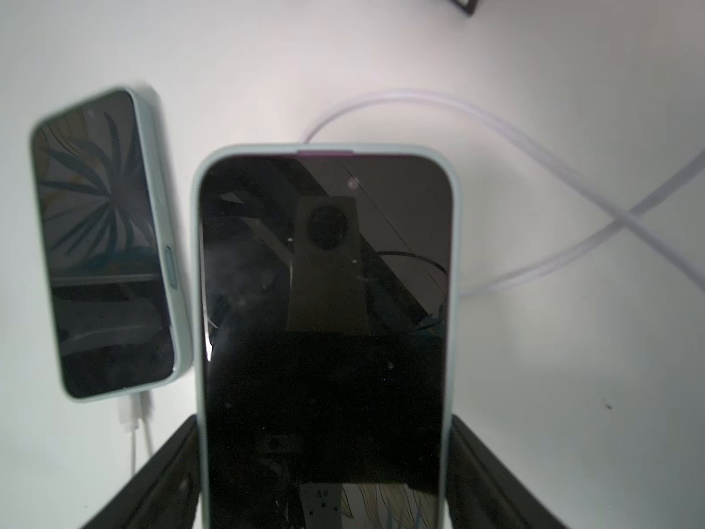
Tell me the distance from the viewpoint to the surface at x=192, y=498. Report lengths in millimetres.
81 mm
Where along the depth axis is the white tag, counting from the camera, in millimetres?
I don't see any white tag in this image.
